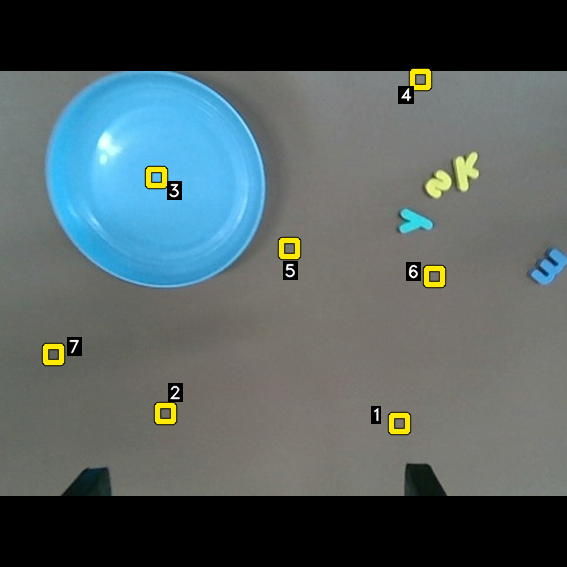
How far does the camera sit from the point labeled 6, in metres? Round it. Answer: around 0.52 m
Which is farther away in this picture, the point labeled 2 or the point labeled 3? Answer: the point labeled 2
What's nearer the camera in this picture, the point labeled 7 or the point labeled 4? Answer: the point labeled 4
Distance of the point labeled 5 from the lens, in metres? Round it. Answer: around 0.50 m
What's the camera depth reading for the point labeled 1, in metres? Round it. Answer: around 0.57 m
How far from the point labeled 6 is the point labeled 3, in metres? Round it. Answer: around 0.30 m
